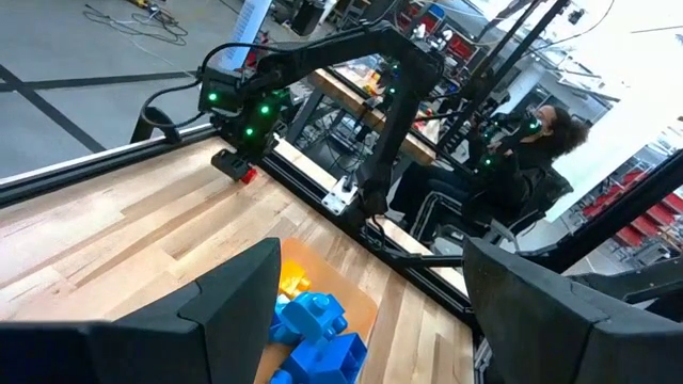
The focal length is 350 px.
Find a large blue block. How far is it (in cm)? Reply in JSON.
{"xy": [312, 316], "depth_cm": 46.1}
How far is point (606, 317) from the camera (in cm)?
6.0
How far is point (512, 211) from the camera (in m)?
2.02
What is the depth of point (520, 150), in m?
1.93
